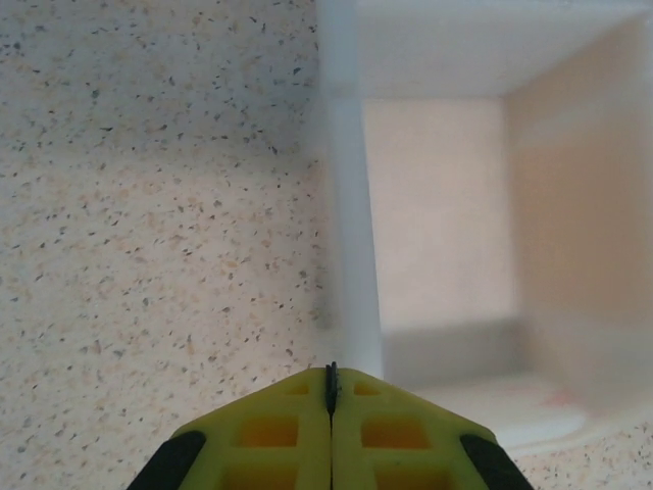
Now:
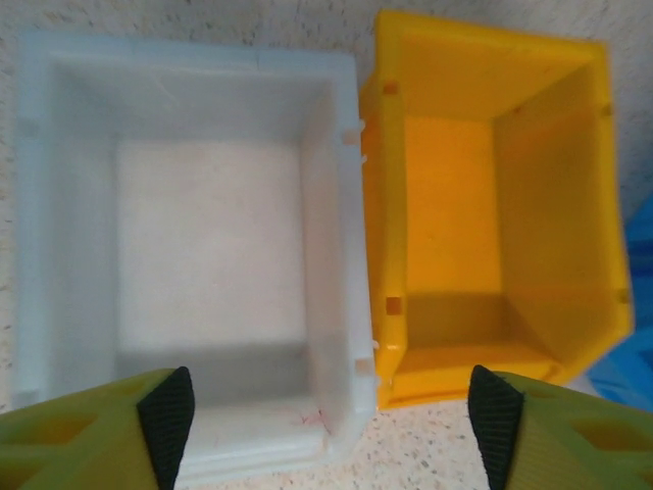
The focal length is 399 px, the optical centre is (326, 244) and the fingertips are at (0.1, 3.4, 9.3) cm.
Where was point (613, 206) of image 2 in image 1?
out of view
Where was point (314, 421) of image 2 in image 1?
[567, 402]
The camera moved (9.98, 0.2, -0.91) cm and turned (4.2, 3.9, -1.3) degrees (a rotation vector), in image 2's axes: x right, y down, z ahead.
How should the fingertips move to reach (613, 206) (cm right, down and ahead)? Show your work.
Same point in image 1: out of view, so can't triangulate
Depth by eye ≈ 18.4 cm
Right of the camera ≈ 13.5 cm
Down from the camera ≈ -1.8 cm
From the fingertips = (right, down, depth) − fingertips = (13.5, -1.8, 18.4) − (0.1, 3.4, 9.3) = (13.4, -5.2, 9.1) cm
Between the fingers? no
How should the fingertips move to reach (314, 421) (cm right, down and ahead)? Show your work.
Same point in image 1: (567, 402)
Lens distortion: small
Without the rotation = (567, 402) rotated by (-4.2, -3.9, 1.3) degrees = (534, 435)
Shift in x = 534 − 314 = 220 px
Pixels from centre = 534 − 326 = 208 px
Depth = (focal length × move right − pixels from centre × move ahead) ÷ shift = (399 × 9.98 − 208 × (-0.91)) ÷ 220 = (3982.02 − (-189.28)) ÷ 220 = 4171.3 ÷ 220 = 19.0 cm
Right of the camera = (x − centre x) × depth ÷ focal length = (314 − 326) × 19.0 ÷ 399 = -0.6 cm
Down from the camera = (y − centre y) × depth ÷ focal length = (421 − 244) × 19.0 ÷ 399 = 8.4 cm
From the fingertips = (right, down, depth) − fingertips = (-0.6, 8.4, 19.0) − (0.1, 3.4, 9.3) = (-0.7, 5.0, 9.7) cm
Between the fingers? no
